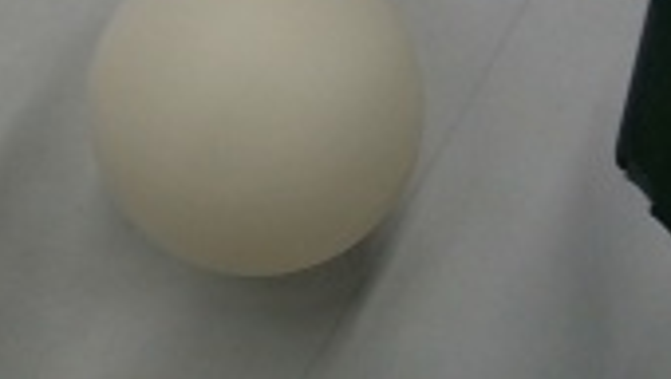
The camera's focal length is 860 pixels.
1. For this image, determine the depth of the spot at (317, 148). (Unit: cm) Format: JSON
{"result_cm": 9.2}
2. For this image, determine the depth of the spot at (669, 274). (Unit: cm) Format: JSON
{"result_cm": 13.2}
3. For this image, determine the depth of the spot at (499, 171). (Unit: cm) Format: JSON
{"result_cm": 13.0}
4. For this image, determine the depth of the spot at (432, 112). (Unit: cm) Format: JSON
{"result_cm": 13.0}
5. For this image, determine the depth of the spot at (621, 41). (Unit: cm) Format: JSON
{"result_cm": 13.8}
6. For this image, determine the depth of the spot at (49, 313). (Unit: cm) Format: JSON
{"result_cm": 11.3}
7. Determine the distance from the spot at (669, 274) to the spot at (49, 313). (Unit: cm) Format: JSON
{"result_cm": 8.8}
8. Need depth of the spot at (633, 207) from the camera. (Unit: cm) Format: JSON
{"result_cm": 13.3}
